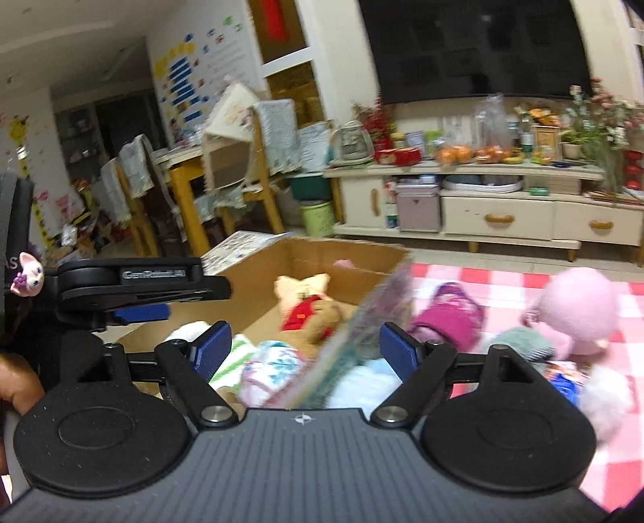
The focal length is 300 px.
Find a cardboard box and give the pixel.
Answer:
[362,322]

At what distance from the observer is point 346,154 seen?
150.8 centimetres

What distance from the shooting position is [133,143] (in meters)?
1.460

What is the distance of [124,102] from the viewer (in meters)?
3.476

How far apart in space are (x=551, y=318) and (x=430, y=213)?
3.687ft

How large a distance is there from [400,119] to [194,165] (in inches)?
46.18

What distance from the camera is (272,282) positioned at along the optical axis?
0.451 meters

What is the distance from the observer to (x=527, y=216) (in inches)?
39.97

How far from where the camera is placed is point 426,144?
4.282ft

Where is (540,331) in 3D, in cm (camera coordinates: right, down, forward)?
(23.3, 7.4, 22.6)

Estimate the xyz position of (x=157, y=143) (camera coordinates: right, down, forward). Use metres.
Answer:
(-1.895, -1.444, 3.244)

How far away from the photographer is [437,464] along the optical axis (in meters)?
0.043

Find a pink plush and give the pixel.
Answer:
[575, 314]

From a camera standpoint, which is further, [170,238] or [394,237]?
[170,238]

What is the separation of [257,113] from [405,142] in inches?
30.09

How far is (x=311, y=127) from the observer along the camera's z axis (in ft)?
5.654

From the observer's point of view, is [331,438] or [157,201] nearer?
[331,438]

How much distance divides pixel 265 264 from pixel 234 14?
2.283 metres

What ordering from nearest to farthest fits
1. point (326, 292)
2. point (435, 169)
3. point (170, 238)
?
point (326, 292) → point (435, 169) → point (170, 238)
